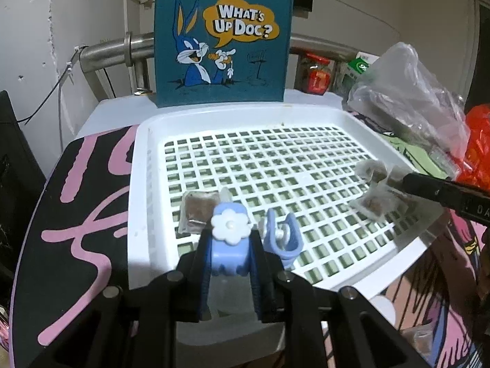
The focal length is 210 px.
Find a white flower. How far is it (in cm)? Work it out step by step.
Location: (230, 225)
Endpoints: (211, 220), (249, 233)
Size in pixels = sqrt((249 - 211)^2 + (233 - 220)^2) = 40 px
Physical size ≈ 2.2 cm
Depth = focal length * physical size / size in pixels = 210 * 2.2 / 40 = 11.6 cm
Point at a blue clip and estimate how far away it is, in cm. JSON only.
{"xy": [230, 258], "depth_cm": 10.1}
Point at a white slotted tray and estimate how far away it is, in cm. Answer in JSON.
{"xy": [285, 158], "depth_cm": 22.8}
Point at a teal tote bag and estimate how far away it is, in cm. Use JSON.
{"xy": [224, 17], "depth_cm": 29.7}
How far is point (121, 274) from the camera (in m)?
0.129
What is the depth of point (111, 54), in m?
0.332
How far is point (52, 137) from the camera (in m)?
0.290
